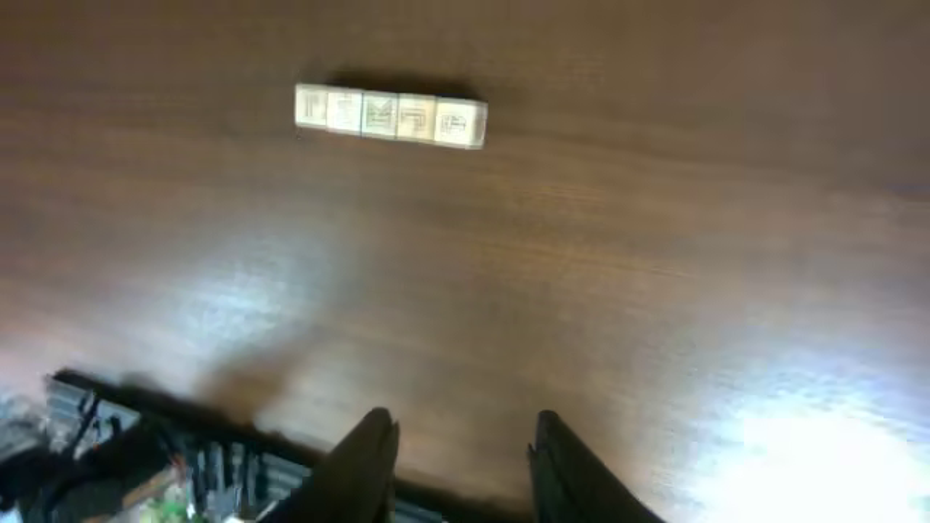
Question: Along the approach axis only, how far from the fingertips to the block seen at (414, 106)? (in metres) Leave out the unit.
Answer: 0.285

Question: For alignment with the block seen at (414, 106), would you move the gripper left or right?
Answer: left

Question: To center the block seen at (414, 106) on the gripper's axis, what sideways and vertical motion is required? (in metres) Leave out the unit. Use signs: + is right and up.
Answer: (-0.035, 0.030)

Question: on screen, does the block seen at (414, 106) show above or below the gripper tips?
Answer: above

